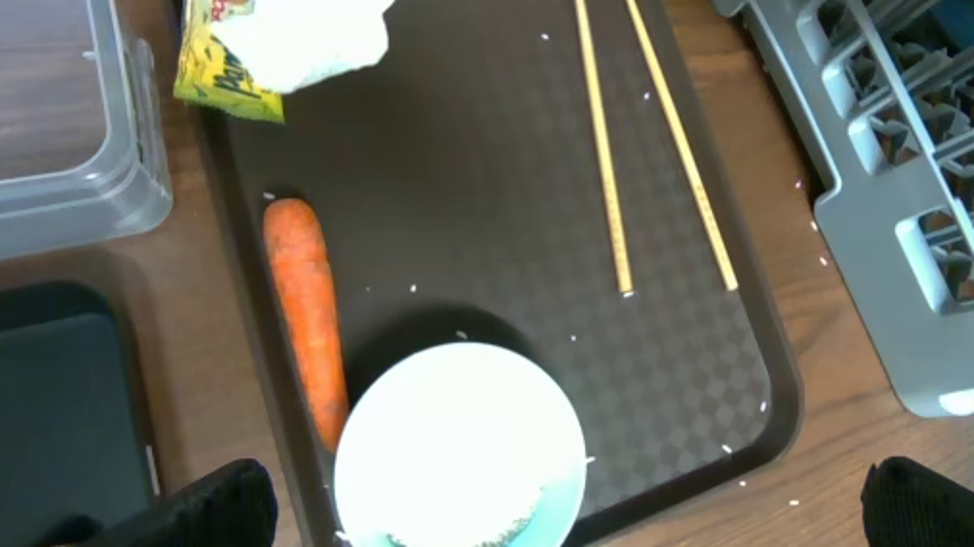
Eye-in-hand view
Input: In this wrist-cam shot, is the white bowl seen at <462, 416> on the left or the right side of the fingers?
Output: left
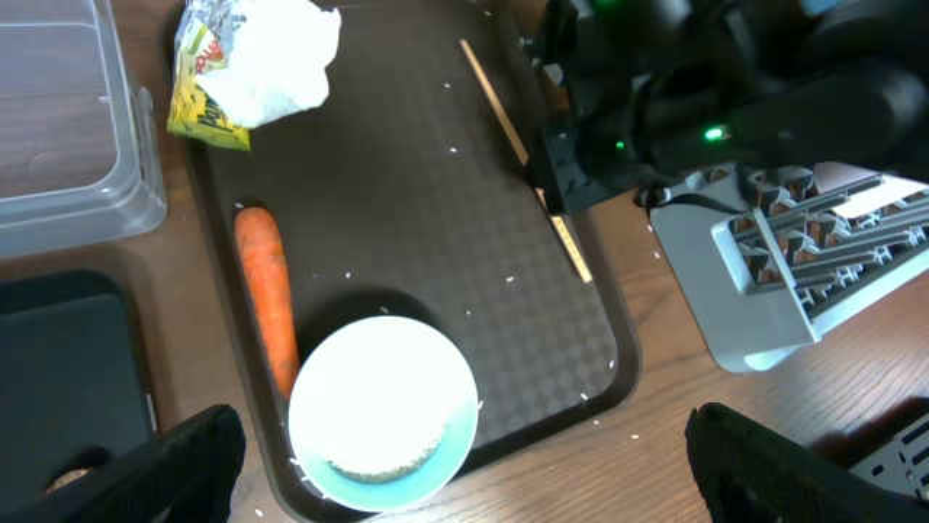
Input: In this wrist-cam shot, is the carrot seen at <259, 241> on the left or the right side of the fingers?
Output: left
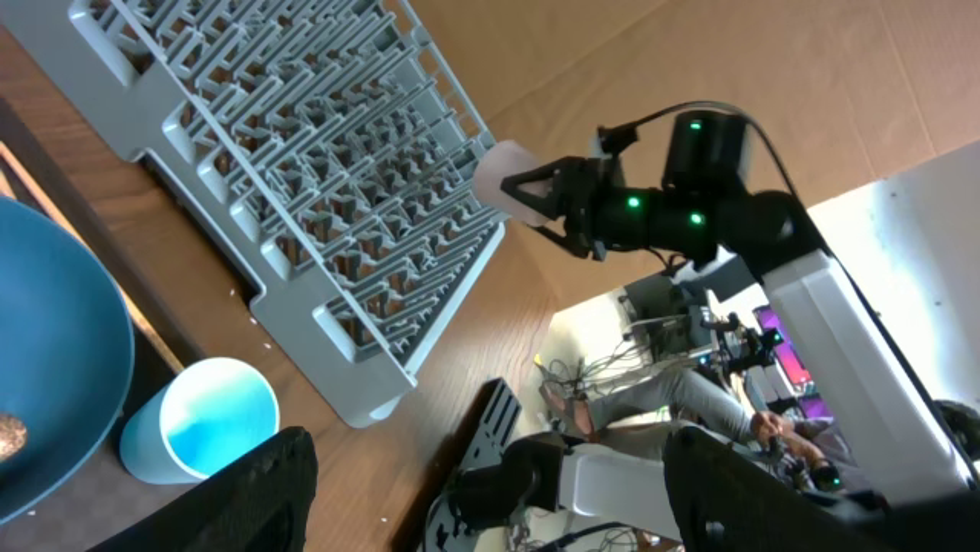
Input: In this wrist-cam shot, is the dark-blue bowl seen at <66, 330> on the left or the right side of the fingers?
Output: left
